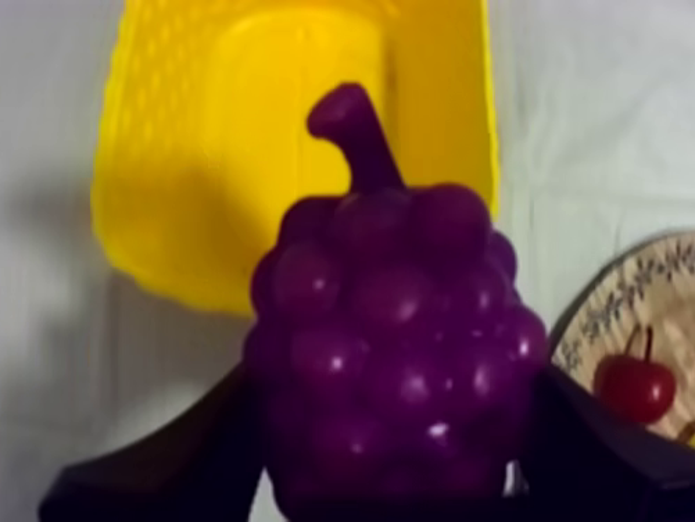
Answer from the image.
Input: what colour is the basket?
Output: The basket is yellow.
Input: What's the depth of the basket at pixel 289,124 in this frame, in cm?
Output: 35.4
Input: What's the depth to pixel 167,86, in cm?
Output: 30.0
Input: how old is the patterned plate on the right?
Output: Can't tell the plate's age from a photo.
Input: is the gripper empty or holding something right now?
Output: Holding a purple toy grape bunch
Input: What is the depth value of pixel 20,324, in cm?
Output: 32.7
